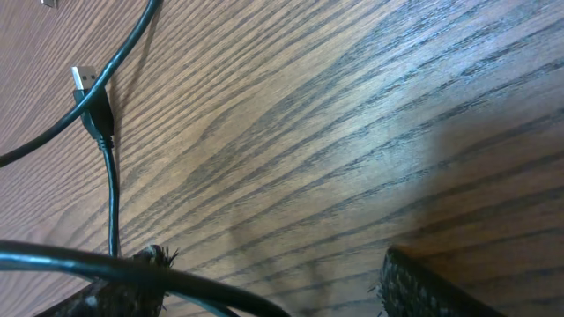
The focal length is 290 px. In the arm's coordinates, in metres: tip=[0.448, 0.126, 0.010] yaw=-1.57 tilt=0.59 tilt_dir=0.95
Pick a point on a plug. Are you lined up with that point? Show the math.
Plug: at (97, 117)
Going straight down, the gripper lands at: (306, 239)
Offset right in the picture ~ -0.133 m
Offset up in the picture ~ 0.051 m
Picture right, in the arm's axes = (cos(yaw), sin(yaw)) = (cos(-1.57), sin(-1.57)) = (0.001, -1.000)
Picture up, in the arm's axes = (-sin(yaw), cos(yaw)) = (1.000, 0.001)
Move = offset right * picture right + offset up * picture up = -0.133 * (0.001, -1.000) + 0.051 * (1.000, 0.001) = (0.051, 0.133) m
Target = tip + move = (0.448, 0.126) + (0.051, 0.133) = (0.499, 0.259) m
Distance to move = sqrt(0.051**2 + 0.133**2) = 0.142 m
Lined up (within 0.02 m)? 0.142 >= 0.02, so no
